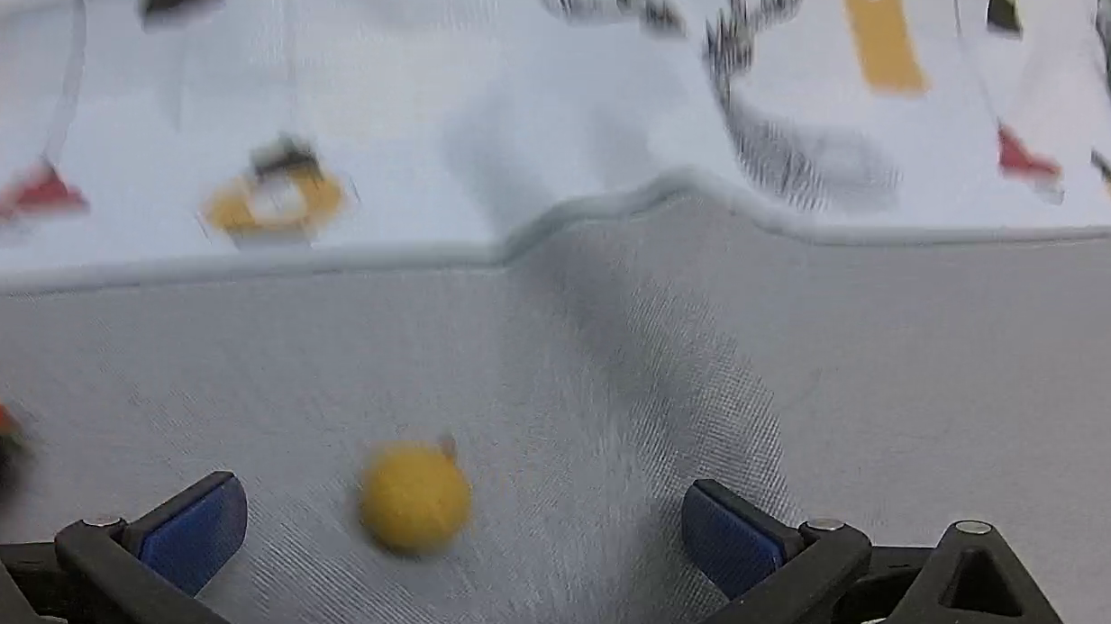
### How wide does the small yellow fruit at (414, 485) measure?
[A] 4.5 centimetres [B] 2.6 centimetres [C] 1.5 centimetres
[B] 2.6 centimetres

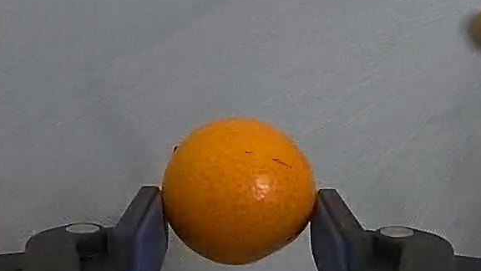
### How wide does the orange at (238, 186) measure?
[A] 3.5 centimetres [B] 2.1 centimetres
[A] 3.5 centimetres

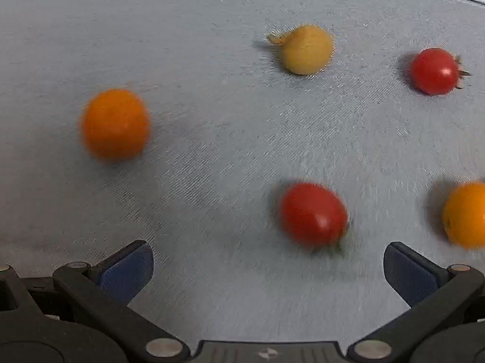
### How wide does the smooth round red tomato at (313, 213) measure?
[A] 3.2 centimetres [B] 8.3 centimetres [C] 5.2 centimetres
[A] 3.2 centimetres

